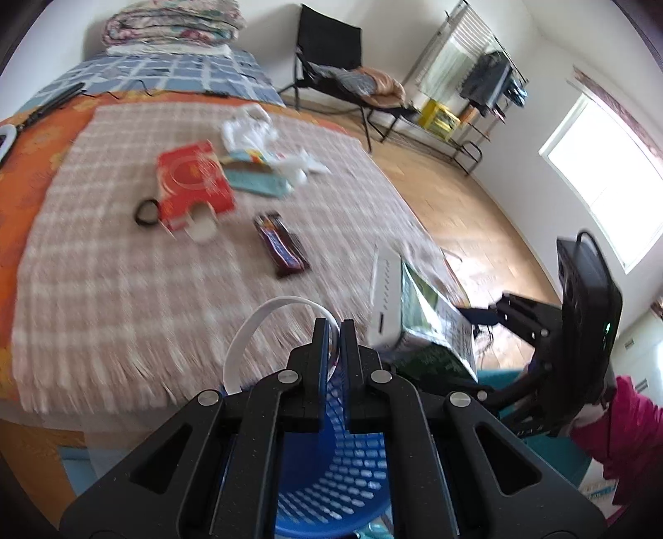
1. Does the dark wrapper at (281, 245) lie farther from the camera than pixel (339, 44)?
no
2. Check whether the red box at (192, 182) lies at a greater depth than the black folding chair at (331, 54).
no
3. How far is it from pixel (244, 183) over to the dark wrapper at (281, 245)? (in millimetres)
about 117 mm
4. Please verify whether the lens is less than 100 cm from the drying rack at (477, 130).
no
